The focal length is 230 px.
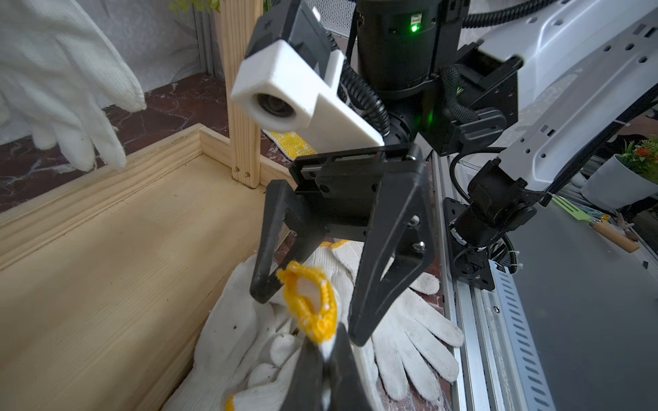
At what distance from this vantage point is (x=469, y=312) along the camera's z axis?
34.4 centimetres

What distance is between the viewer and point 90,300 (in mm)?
240

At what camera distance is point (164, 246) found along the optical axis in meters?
0.298

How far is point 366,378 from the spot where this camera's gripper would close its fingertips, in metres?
0.200

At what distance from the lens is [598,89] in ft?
0.834

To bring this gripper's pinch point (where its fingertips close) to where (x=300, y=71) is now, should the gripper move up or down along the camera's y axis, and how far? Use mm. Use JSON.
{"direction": "up", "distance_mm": 105}

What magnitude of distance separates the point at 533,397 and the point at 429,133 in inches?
13.09

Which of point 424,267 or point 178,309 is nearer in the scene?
point 424,267

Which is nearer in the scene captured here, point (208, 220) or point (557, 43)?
point (557, 43)

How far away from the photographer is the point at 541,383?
0.972ft

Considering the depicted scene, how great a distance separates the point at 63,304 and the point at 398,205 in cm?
33.8

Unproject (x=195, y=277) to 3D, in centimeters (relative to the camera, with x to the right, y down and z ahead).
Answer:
(-16.1, 8.3, 28.0)

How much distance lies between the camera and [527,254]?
463 millimetres

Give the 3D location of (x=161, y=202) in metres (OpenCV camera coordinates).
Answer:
(-0.246, -0.002, 0.339)

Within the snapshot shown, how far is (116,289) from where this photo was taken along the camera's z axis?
25.2 cm

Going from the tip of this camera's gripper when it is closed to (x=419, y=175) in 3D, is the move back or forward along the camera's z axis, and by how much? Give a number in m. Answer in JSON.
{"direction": "forward", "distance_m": 0.023}

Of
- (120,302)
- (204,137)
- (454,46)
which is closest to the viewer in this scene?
(454,46)

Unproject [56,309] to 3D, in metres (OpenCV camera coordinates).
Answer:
(-0.270, 0.098, 0.229)

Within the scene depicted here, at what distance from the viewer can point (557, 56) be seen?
0.636 feet

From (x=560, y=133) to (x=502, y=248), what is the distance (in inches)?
9.20

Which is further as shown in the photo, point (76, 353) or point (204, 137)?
point (204, 137)

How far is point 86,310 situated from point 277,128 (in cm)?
28.4

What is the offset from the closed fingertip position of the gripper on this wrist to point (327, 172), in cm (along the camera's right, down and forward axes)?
(-0.1, -7.1, 6.0)

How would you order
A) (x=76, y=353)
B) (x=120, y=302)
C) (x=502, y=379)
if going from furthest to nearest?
(x=502, y=379), (x=120, y=302), (x=76, y=353)

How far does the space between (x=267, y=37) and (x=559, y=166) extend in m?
0.388

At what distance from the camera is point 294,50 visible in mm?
96

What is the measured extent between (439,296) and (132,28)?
0.781m
